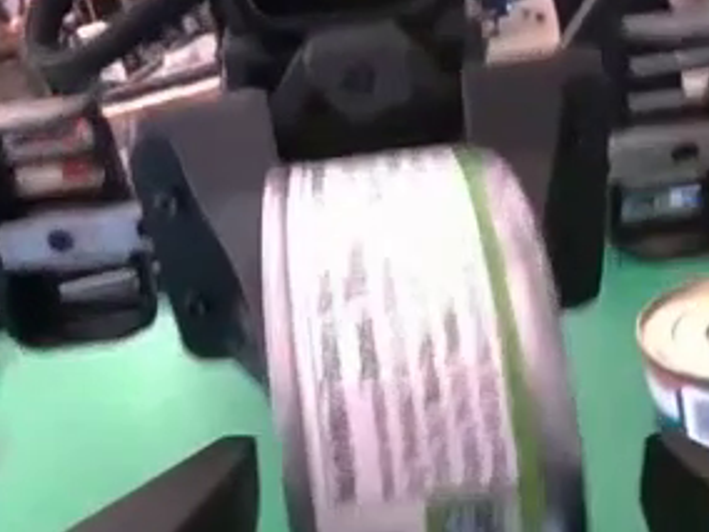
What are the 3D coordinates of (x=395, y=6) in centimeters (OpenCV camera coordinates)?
(0.9, -5.6, 18.1)

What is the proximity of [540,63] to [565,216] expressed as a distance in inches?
1.19

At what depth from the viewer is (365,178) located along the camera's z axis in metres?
0.109

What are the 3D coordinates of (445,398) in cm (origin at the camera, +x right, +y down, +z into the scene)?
(1.0, 1.5, 9.0)

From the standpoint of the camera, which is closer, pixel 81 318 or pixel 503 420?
pixel 503 420

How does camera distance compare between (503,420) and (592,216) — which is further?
(592,216)

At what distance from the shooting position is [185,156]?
154 millimetres

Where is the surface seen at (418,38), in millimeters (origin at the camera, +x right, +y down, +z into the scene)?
(14, -50, 182)

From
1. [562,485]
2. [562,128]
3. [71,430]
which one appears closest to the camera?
[562,485]

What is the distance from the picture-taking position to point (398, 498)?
8.8 centimetres

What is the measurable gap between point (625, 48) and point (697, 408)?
7.62 inches

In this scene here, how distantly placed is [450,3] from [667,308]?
0.220 m

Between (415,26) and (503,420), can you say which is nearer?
(503,420)

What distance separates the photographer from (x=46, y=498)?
0.433 meters

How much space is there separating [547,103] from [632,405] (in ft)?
0.820

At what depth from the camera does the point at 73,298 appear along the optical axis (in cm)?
19.5

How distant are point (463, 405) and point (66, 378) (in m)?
0.521

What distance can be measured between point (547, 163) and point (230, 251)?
0.061 m

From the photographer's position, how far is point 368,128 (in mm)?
178

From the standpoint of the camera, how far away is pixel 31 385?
569 millimetres

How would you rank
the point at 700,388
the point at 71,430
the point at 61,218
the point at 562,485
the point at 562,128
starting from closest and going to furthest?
the point at 562,485 < the point at 562,128 < the point at 61,218 < the point at 700,388 < the point at 71,430

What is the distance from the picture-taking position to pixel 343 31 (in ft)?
0.595

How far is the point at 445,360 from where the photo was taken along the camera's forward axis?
91 mm
